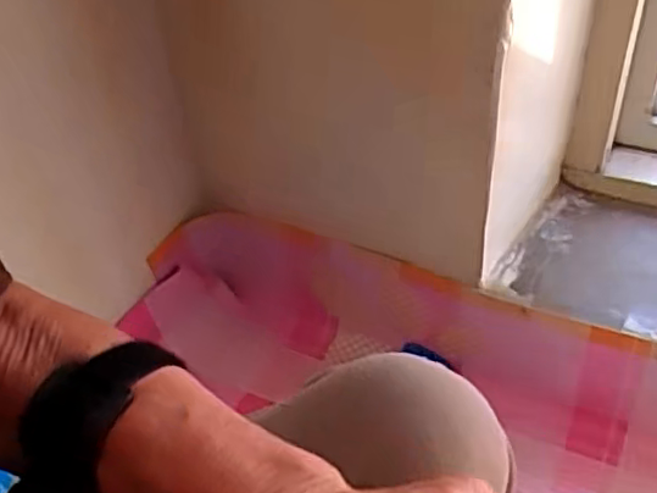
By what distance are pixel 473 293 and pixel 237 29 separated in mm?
412

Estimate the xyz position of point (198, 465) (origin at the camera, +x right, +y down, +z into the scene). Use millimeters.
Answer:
(-46, 78, 259)

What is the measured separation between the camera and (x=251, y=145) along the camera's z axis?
0.994m

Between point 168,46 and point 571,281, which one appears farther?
point 168,46

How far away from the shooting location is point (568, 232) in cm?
83.7

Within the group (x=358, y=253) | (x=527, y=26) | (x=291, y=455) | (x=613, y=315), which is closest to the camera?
(x=291, y=455)

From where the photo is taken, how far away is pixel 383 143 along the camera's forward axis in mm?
884

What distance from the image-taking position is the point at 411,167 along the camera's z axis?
2.908 feet

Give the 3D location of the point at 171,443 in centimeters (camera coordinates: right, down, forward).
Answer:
(-5.7, 7.2, 26.7)

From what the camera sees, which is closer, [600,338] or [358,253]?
[600,338]

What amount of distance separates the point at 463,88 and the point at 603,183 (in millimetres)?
247

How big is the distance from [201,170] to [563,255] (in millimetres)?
519

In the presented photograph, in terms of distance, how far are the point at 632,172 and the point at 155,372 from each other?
2.414 ft

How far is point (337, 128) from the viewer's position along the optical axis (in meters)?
0.909

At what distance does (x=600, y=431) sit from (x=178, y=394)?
0.648m

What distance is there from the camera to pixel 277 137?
0.968m

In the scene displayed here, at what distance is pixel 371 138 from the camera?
0.895 meters

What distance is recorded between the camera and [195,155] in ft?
3.366

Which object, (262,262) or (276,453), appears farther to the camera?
(262,262)

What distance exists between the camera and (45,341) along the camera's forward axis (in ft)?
0.986

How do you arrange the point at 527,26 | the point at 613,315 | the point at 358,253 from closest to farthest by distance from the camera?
the point at 613,315 < the point at 358,253 < the point at 527,26

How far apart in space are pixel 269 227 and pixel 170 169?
0.223 meters

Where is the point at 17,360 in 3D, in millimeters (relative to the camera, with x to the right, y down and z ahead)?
(-124, 45, 293)
